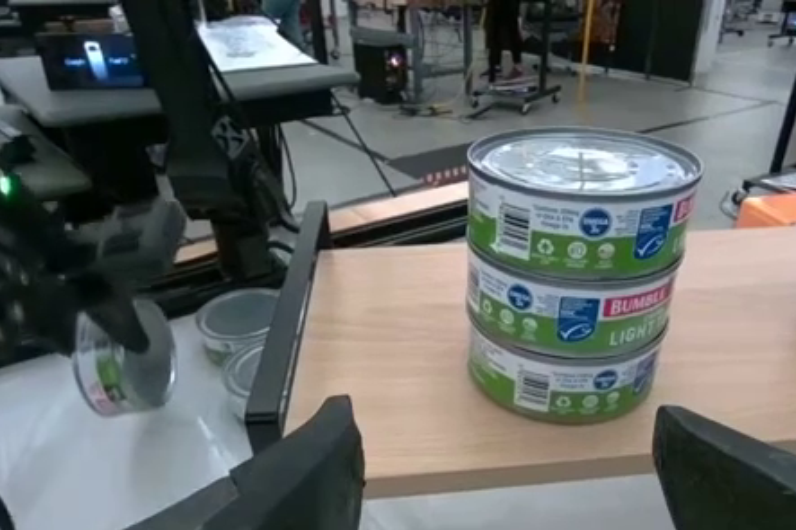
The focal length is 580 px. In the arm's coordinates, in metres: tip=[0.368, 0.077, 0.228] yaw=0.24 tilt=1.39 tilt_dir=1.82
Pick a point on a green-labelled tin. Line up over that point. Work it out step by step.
Green-labelled tin: pixel (583, 191)
Spot straight below the gripper: below the picture
Gap right in the picture: about 0.029 m
Gap up in the picture: about 0.098 m
Picture right, in the arm's axes = (cos(yaw), sin(yaw)) = (cos(0.24), sin(0.24)) = (0.971, 0.238)
Picture up, in the arm's axes = (-sin(yaw), cos(yaw)) = (-0.238, 0.971)
Move = gap right * picture right + gap up * picture up = 0.029 * (0.971, 0.238) + 0.098 * (-0.238, 0.971) = (0.005, 0.102) m
Goal = tip + move = (0.368, 0.077) + (0.005, 0.102) = (0.373, 0.179) m
Distance to move = sqrt(0.005^2 + 0.102^2) = 0.102 m
Lined up before the move (within 0.02 m)? 0.102 >= 0.02, so no
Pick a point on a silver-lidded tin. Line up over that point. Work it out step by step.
Silver-lidded tin: pixel (123, 378)
Spot straight below the gripper: below the picture
Gap right in the picture: about -0.250 m
Gap up in the picture: about 0.237 m
Picture right, in the arm's axes = (cos(yaw), sin(yaw)) = (cos(0.24), sin(0.24)) = (0.971, 0.238)
Picture up, in the arm's axes = (-sin(yaw), cos(yaw)) = (-0.238, 0.971)
Move = gap right * picture right + gap up * picture up = -0.250 * (0.971, 0.238) + 0.237 * (-0.238, 0.971) = (-0.299, 0.171) m
Goal = tip + move = (0.368, 0.077) + (-0.299, 0.171) = (0.069, 0.248) m
Distance to move = sqrt((-0.299)^2 + 0.171^2) = 0.344 m
Lined up before the move (within 0.02 m)? 0.344 >= 0.02, so no
